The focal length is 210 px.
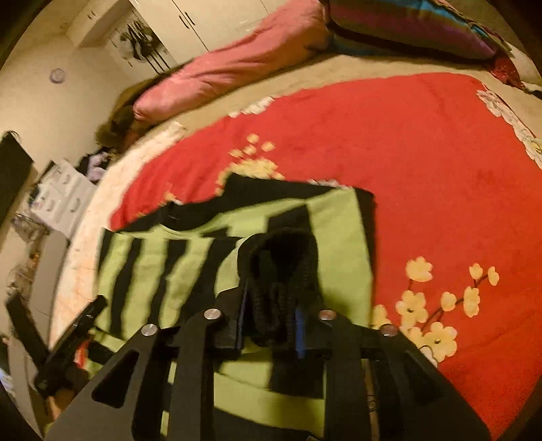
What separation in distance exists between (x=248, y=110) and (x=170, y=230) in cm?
27.7

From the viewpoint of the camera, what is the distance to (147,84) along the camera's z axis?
736mm

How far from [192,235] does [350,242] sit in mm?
179

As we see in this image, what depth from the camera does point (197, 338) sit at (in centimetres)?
6.2

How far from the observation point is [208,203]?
0.267 m

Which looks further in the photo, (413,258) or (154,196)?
(154,196)

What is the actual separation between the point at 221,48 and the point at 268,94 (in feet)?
1.289

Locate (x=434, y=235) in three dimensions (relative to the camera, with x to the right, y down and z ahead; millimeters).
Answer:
(141, 11, 136)

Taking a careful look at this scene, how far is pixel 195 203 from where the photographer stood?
0.922 ft

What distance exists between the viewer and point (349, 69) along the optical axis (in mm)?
383

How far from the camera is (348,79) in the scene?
0.351 m

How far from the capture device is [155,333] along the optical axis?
0.061m

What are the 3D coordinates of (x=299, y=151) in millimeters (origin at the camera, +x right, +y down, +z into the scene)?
(39, -93, 257)

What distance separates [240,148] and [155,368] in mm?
313

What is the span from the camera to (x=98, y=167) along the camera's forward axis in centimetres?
127.6

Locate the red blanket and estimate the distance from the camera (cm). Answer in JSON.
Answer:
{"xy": [407, 153], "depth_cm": 18.7}

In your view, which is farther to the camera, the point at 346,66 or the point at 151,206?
the point at 346,66

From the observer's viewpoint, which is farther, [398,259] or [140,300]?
[140,300]
